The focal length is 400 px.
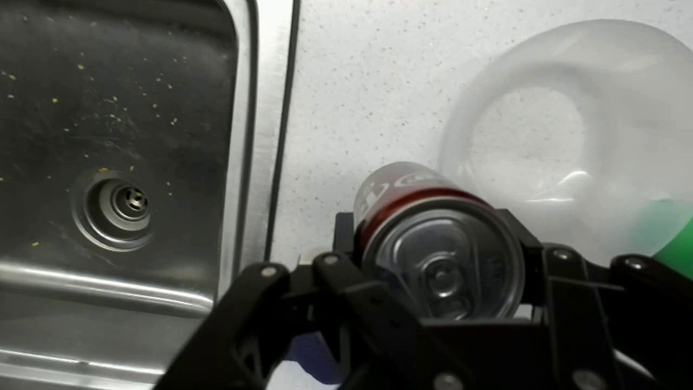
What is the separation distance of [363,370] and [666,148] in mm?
391

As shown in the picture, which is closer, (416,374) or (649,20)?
(416,374)

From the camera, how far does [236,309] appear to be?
0.100m

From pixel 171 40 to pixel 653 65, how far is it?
0.415 metres

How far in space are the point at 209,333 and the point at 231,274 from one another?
0.315 meters

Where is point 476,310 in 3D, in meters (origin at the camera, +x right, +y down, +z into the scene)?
(0.045, 0.041, 0.141)

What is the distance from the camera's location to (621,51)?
342mm

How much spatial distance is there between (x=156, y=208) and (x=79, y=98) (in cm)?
11.8

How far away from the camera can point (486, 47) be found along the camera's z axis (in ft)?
1.124

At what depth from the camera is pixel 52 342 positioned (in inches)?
16.83

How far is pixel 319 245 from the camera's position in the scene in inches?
15.71

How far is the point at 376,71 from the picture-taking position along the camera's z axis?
0.349 metres

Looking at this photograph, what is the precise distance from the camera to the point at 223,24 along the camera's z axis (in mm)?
335

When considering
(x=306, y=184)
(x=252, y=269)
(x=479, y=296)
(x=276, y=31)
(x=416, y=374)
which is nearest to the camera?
(x=416, y=374)

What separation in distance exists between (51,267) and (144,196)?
13.4 centimetres

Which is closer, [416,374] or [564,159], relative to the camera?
[416,374]

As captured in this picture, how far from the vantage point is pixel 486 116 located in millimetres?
359

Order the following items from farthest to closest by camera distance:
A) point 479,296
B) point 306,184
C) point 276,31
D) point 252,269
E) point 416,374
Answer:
point 306,184 > point 276,31 > point 479,296 > point 252,269 > point 416,374

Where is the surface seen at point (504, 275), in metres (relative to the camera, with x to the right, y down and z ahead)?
(0.055, 0.028, 0.140)

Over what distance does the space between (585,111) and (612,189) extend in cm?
7.9

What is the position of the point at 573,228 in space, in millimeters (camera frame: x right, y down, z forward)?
(216, 32, 382)

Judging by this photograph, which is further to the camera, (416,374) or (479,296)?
(479,296)

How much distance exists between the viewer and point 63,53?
0.345 meters
